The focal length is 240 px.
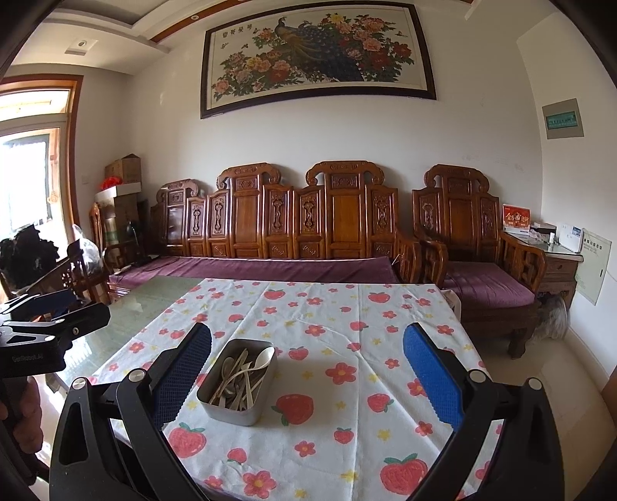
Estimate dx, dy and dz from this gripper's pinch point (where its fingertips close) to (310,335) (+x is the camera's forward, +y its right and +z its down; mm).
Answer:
(503, 7, 172)

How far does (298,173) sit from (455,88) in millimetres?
1387

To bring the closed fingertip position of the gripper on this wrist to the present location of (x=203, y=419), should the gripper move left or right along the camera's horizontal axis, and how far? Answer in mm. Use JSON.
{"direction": "left", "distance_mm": 205}

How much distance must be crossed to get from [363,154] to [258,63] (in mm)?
1110

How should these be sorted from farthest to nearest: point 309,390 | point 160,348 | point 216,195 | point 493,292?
point 216,195 > point 493,292 > point 160,348 > point 309,390

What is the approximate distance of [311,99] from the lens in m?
1.40

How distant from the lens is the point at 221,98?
4.850 feet

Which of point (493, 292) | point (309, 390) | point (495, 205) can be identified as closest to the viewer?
point (309, 390)

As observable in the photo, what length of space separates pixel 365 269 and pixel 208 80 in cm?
194.2

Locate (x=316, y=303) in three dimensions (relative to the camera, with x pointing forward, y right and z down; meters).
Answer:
(0.801, 0.031, 0.148)

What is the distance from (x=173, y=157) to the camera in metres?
1.73

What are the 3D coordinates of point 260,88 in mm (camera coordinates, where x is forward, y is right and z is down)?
(1410, -348, -1277)

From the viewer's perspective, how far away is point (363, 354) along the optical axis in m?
0.54

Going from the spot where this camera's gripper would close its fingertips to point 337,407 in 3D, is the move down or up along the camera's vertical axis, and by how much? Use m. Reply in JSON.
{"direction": "down", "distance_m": 0.251}

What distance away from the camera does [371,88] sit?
1.27m

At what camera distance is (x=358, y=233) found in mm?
1515

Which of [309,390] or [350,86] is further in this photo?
[350,86]

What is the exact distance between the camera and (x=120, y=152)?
1.82m

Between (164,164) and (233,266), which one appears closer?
(233,266)

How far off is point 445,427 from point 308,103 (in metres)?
1.81

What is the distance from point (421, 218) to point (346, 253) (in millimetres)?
563

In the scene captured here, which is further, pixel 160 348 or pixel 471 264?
pixel 471 264

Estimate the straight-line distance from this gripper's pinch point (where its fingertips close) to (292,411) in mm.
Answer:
371

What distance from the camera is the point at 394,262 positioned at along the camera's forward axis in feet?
4.45

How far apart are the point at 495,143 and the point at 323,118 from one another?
1316mm

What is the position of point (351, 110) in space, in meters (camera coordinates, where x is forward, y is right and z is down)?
(1.373, 0.303, -1.027)

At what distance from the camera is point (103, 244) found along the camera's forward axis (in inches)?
57.65
